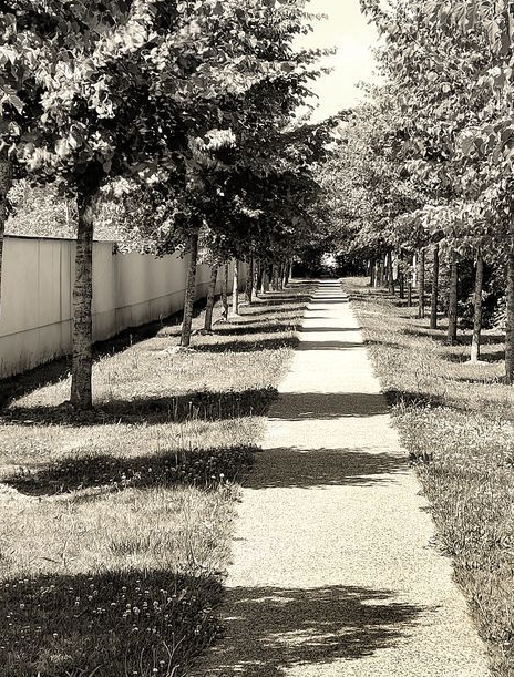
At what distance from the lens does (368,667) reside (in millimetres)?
6288

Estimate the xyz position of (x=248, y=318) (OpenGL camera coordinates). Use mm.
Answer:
(-276, 702, -41894)

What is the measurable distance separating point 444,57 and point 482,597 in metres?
10.3

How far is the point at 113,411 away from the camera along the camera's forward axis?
1658cm

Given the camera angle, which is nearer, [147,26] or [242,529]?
[242,529]

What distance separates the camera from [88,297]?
56.0 feet

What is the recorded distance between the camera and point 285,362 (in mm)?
23451

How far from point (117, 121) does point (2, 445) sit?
3.87 m

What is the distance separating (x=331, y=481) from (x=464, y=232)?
26.3ft

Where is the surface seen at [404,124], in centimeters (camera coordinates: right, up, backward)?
(259, 375, -2089)

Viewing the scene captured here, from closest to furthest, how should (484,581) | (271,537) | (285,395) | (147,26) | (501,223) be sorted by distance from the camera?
(484,581) → (271,537) → (147,26) → (501,223) → (285,395)

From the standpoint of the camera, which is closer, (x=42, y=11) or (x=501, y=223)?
(x=42, y=11)

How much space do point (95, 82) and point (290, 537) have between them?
188 inches

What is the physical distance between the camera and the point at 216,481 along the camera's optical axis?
36.7 feet

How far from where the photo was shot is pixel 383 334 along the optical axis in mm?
32756

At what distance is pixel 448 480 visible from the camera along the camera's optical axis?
1110 centimetres

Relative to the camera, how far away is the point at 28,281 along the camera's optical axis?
2270 cm

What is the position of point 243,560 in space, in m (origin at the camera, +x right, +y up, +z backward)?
(-0.09, -1.55, -8.56)

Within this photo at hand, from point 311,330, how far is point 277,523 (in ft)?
79.7

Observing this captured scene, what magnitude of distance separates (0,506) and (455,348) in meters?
19.9

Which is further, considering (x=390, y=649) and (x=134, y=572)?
(x=134, y=572)

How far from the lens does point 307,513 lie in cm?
1006

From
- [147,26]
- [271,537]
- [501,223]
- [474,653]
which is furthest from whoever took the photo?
[501,223]
